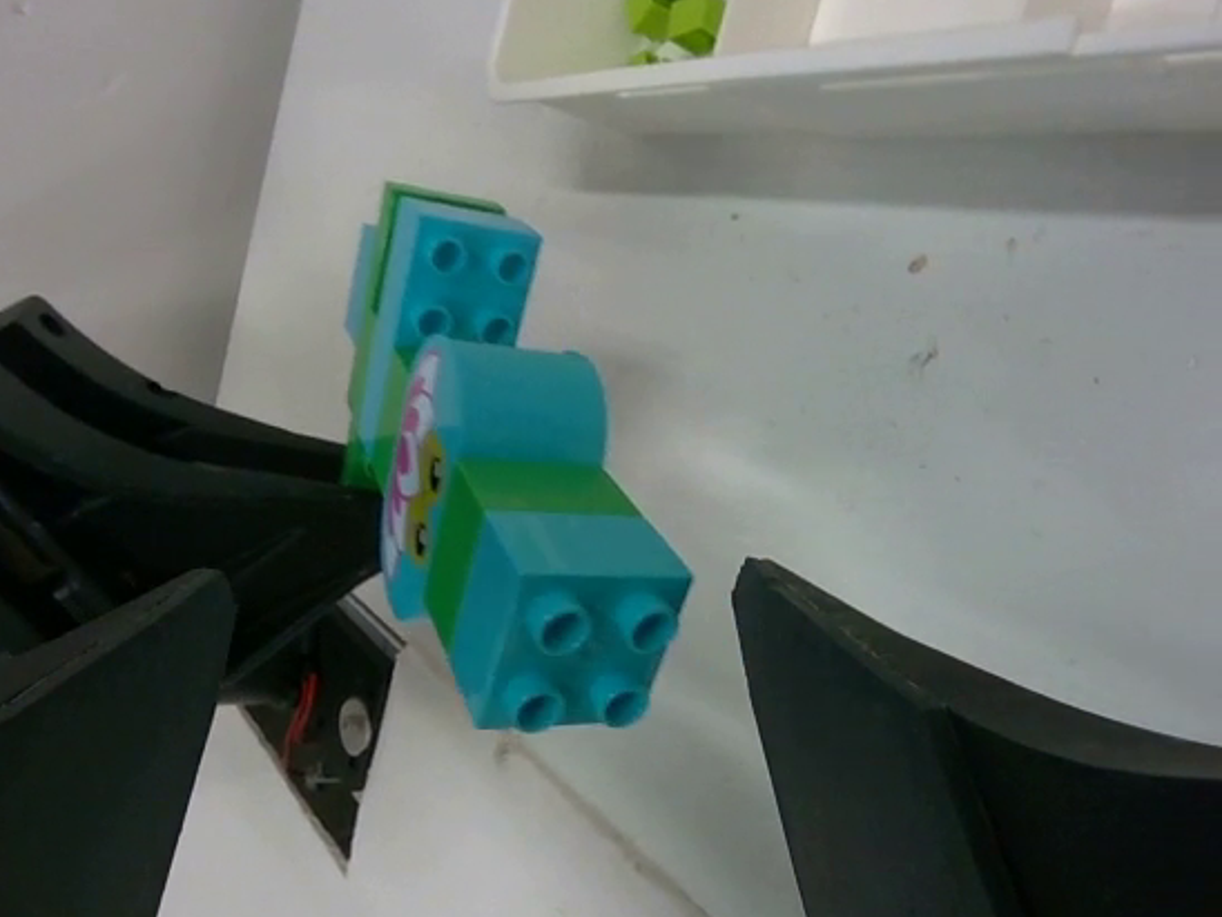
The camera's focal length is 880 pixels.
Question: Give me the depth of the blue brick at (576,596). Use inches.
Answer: 5.4

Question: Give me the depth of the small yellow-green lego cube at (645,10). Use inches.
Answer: 12.2

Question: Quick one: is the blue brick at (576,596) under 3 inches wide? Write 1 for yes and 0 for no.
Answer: 1

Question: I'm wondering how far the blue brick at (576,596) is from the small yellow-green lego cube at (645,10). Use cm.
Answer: 25.4

